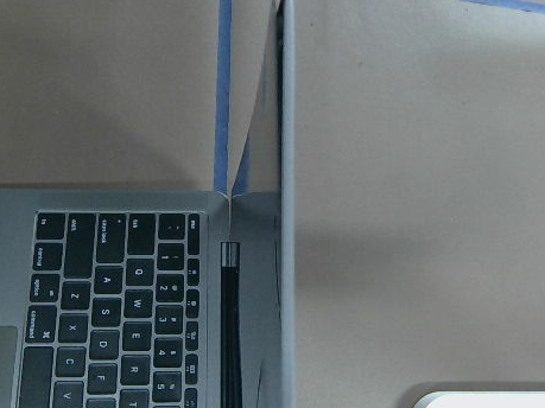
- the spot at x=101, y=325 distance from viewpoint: 34.4 centimetres
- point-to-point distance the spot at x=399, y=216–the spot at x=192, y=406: 20.2 centimetres
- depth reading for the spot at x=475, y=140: 45.5 centimetres
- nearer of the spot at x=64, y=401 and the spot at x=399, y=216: the spot at x=64, y=401
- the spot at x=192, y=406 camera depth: 34.8 centimetres
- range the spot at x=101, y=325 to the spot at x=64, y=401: 4.9 centimetres
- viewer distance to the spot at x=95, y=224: 35.8 centimetres
